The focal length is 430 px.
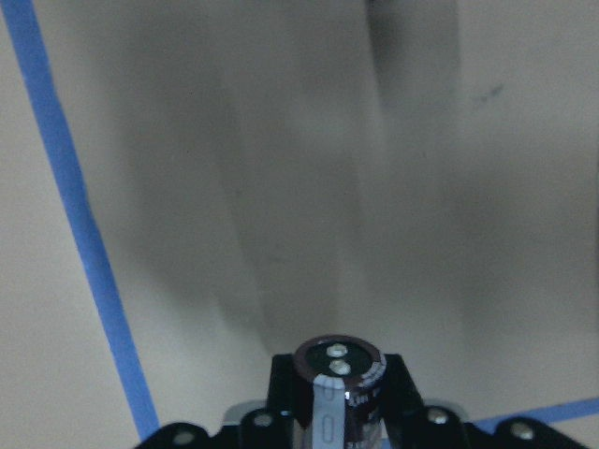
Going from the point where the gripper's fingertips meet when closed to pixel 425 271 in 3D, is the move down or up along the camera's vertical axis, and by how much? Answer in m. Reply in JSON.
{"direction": "up", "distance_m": 0.039}

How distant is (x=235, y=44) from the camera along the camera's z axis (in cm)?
15.0

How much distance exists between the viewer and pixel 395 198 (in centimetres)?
16.9

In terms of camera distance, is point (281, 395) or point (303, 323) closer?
point (281, 395)

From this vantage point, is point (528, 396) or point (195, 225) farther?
point (528, 396)

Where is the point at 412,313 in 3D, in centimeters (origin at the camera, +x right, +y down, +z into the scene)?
(4.6, 3.7, 18.3)

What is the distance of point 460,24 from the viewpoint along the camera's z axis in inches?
6.03

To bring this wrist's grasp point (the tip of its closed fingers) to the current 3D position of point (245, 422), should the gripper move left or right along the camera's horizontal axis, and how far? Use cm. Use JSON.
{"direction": "left", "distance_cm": 2.7}

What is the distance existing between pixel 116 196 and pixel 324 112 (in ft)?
0.271

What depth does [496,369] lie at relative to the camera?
0.632 ft

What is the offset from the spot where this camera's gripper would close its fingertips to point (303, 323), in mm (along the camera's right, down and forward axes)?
(-12, -17, 20)

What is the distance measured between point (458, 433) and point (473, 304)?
0.087 meters

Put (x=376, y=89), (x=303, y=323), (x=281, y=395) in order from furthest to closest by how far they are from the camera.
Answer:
(x=303, y=323)
(x=376, y=89)
(x=281, y=395)

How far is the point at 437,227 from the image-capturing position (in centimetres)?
17.3

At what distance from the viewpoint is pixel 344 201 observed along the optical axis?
0.549ft

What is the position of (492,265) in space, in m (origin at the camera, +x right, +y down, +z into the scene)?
(0.079, 0.016, 0.180)

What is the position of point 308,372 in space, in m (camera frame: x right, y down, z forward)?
(0.002, 0.047, 0.139)

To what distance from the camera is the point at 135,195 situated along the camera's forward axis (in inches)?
6.34

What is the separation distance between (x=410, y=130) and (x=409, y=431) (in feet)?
0.336

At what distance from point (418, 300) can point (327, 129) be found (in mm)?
81

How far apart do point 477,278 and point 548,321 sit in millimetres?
40

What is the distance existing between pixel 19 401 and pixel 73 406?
0.070ft

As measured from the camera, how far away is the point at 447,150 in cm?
16.5

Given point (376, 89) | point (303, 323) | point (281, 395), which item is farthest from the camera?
point (303, 323)

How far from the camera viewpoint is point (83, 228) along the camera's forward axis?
16.2 centimetres

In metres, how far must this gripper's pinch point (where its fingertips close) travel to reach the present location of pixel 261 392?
0.042
